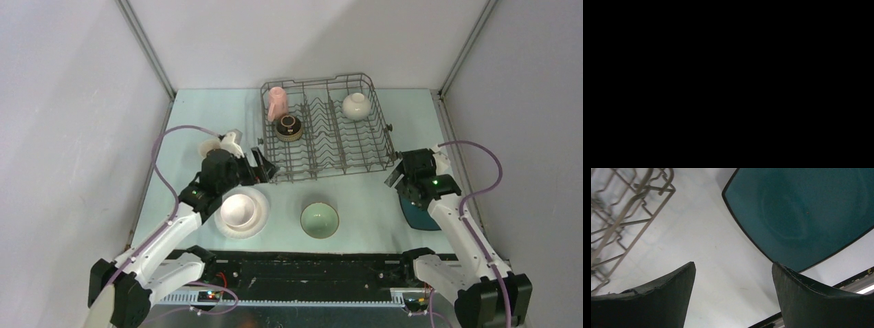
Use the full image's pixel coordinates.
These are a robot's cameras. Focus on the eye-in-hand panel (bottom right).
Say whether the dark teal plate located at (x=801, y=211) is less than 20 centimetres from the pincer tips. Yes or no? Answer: yes
